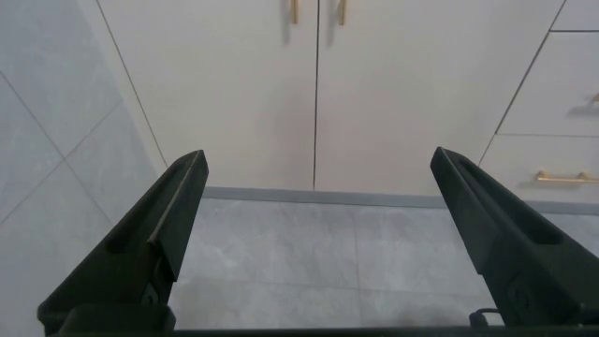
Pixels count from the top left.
[request] Work out how far the double cabinet doors near (316, 84) is from the camera's viewpoint. (Unit: cm) Tell me briefly.
[reply] 65.2 cm, roughly.
[request] the surface at (20, 52) vs the surface at (303, 73), which is further away
Answer in a sentence.
[reply] The surface at (303, 73) is farther.
[request] Tell me how far into the scene the surface at (396, 210) sits, measured from the camera. (Unit: cm) Tell me briefly.
[reply] About 96.4 cm.
